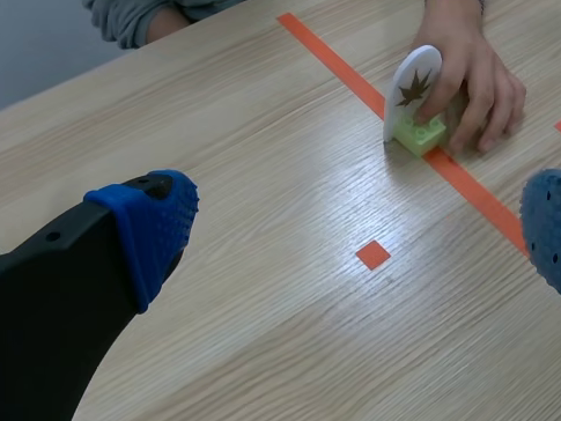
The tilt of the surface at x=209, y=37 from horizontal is 0°.
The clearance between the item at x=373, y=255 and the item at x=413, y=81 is 3.4 inches.
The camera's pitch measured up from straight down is 33°.
